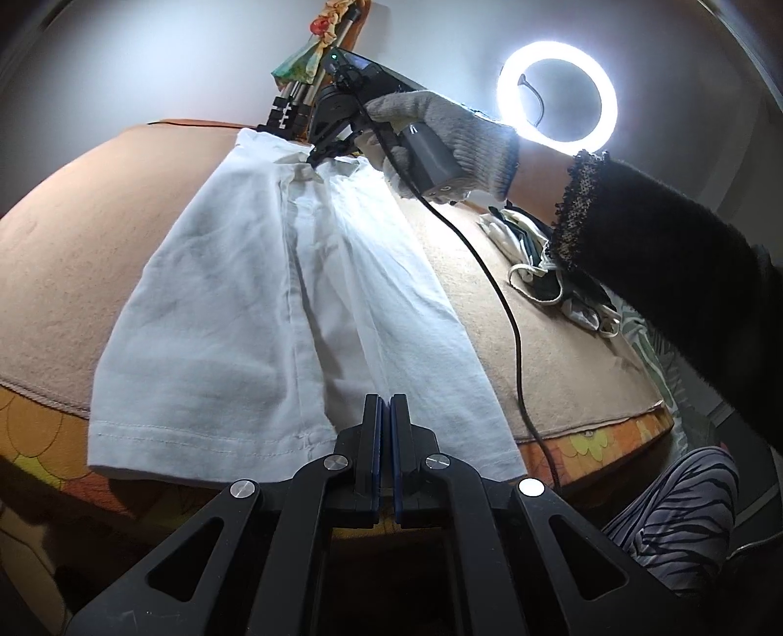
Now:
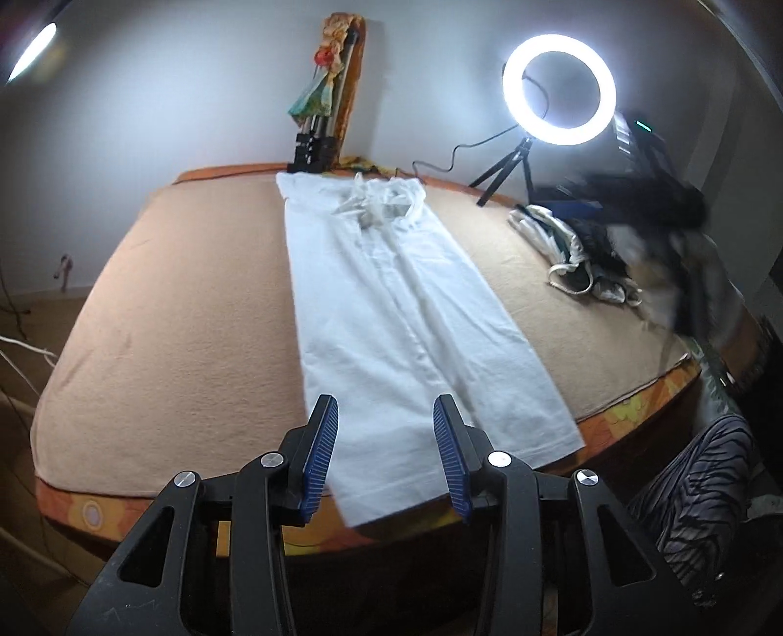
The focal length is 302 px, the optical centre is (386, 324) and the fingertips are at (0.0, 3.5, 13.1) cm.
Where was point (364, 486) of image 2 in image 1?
[120, 417]
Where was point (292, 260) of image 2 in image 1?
[203, 187]
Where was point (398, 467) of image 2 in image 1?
[177, 410]
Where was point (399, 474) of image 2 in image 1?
[173, 419]
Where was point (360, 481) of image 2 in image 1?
[121, 408]
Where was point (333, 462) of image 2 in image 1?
[102, 372]
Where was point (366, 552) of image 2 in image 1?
[106, 519]
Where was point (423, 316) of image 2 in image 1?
[324, 261]
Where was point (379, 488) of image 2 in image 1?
[136, 427]
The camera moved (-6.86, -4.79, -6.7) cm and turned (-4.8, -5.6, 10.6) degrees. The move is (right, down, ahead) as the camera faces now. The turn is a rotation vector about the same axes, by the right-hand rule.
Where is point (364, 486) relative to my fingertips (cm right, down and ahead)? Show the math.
Match in image 1: (120, 417)
Lens distortion: too large to triangulate
Estimated depth ≈ 15.4 cm
Right of the camera ≈ -1.3 cm
Down from the camera ≈ 9.2 cm
From the fingertips = (right, down, depth) − fingertips = (-1.3, 9.2, 15.4) − (0.0, 3.5, 13.1) = (-1.3, 5.7, 2.3) cm
If I closed now, would that point be between the fingertips? no
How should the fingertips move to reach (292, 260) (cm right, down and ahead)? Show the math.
Match in image 1: (203, 187)
Lens distortion: too large to triangulate
Estimated depth ≈ 28.4 cm
Right of the camera ≈ -9.3 cm
Down from the camera ≈ -6.4 cm
From the fingertips = (right, down, depth) − fingertips = (-9.3, -6.4, 28.4) − (0.0, 3.5, 13.1) = (-9.3, -9.9, 15.3) cm
If I closed now, would that point be between the fingertips? no
